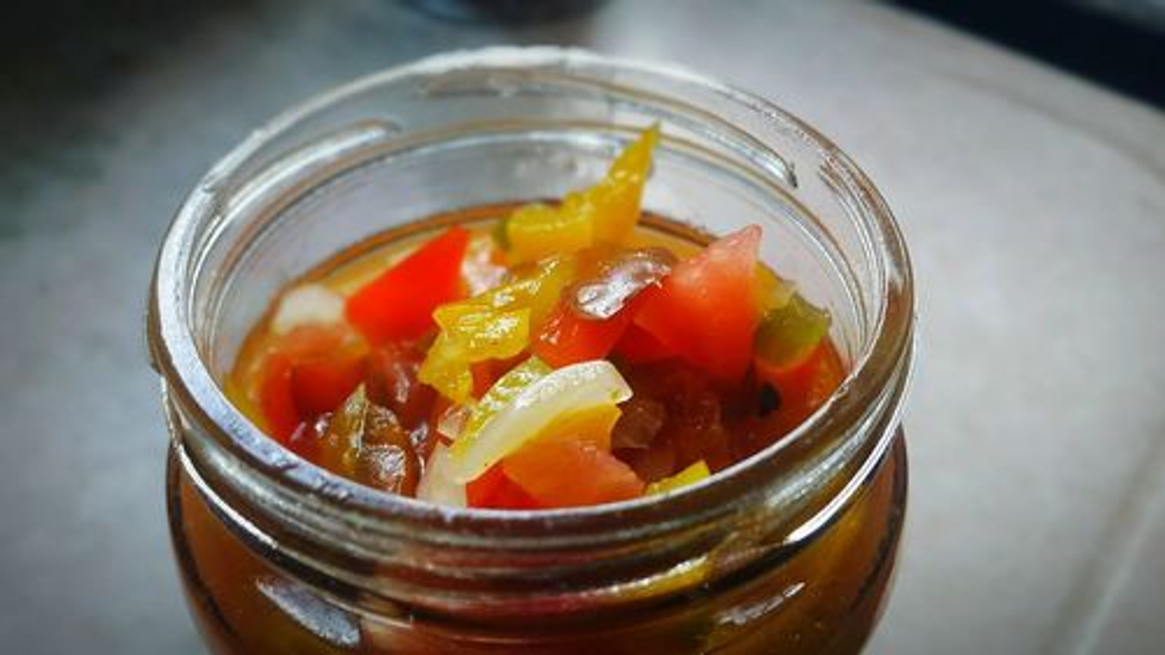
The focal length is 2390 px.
How far away does the yellow pepper piece @ (x=585, y=210) sit from the point where this was shot? Answer in a sentence. Seen from the camera, the yellow pepper piece @ (x=585, y=210) lies at a depth of 24.8 cm.
I'm about to grab the diced tomato piece @ (x=709, y=306). How wide is it? Answer in a sentence. The true width of the diced tomato piece @ (x=709, y=306) is 1.3 cm.
Give me the range from the camera to the diced tomato piece @ (x=709, y=306). Answer in a sentence. The distance from the camera to the diced tomato piece @ (x=709, y=306) comes out to 23.1 cm.
What's the real length of the jar rim @ (x=518, y=523), longest dimension? Answer in a sentence. The longest visible dimension of the jar rim @ (x=518, y=523) is 6.8 cm.
